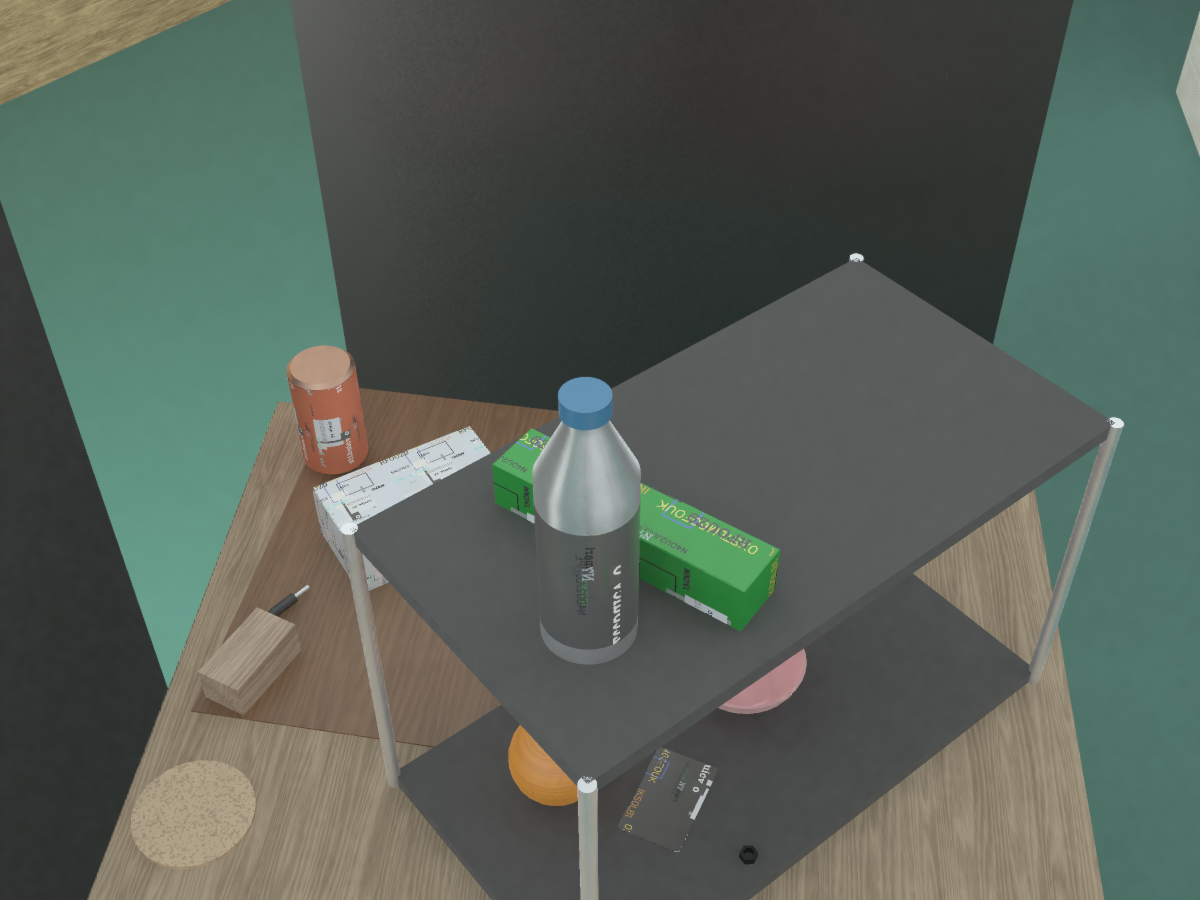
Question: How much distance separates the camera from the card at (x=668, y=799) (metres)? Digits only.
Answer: 1.2

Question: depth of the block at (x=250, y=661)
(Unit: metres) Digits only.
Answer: 1.3

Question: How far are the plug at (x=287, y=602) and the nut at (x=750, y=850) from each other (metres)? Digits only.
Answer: 0.5

